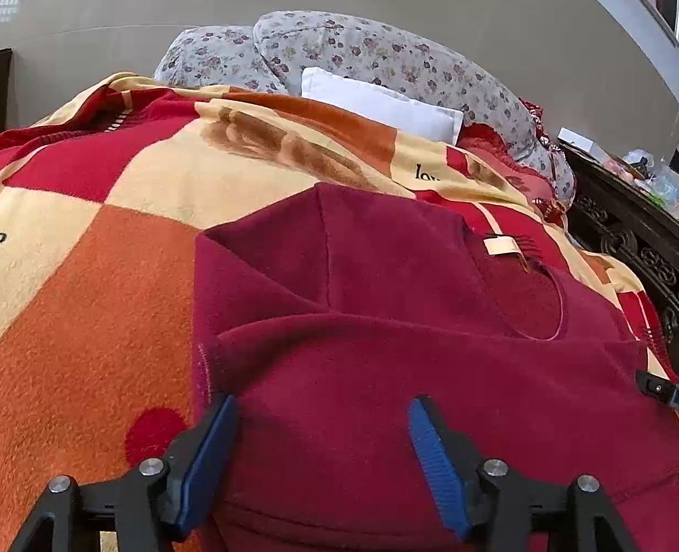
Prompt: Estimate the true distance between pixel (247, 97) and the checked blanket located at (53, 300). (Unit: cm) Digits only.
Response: 37.2

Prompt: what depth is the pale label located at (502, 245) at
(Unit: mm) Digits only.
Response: 245

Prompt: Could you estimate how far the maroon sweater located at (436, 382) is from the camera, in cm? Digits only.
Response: 14.2

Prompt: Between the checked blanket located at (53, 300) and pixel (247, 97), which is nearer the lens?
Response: checked blanket located at (53, 300)

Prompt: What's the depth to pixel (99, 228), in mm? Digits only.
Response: 158

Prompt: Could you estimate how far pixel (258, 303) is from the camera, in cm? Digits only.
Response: 13.4

